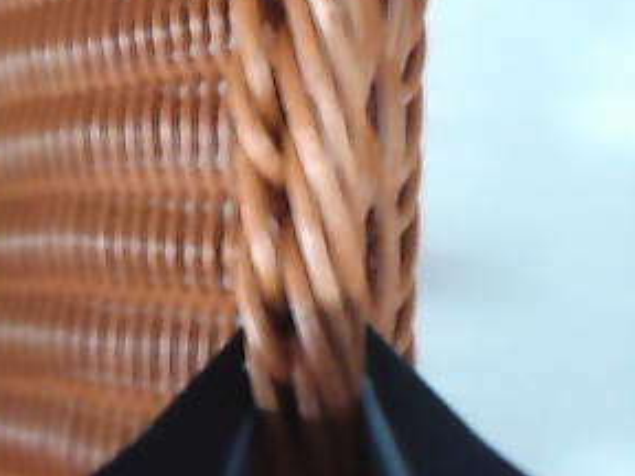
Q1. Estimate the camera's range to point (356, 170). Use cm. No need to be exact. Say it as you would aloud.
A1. Eleven centimetres.

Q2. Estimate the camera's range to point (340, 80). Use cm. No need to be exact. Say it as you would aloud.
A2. Eleven centimetres.

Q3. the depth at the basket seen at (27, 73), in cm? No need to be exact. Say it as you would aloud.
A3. Twenty-five centimetres.

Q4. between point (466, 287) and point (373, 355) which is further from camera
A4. Point (466, 287).

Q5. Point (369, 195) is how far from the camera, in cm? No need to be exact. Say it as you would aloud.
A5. Twelve centimetres.

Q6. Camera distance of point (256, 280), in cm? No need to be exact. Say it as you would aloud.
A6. Eleven centimetres.

